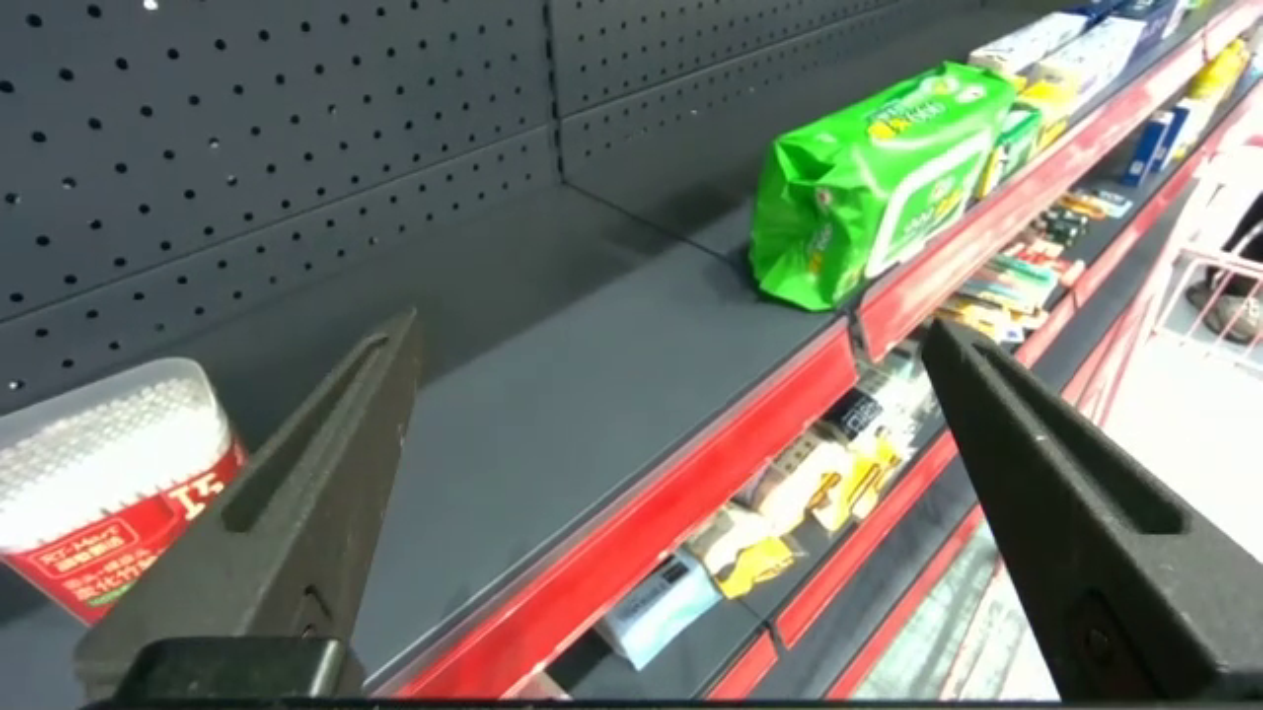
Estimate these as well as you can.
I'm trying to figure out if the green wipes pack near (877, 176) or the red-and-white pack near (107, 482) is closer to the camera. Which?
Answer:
Of the green wipes pack near (877, 176) and the red-and-white pack near (107, 482), the lower depth value goes to the red-and-white pack.
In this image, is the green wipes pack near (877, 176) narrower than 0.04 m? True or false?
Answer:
False
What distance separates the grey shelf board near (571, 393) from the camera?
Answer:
The grey shelf board near (571, 393) lies at roughly 0.380 m from the camera.
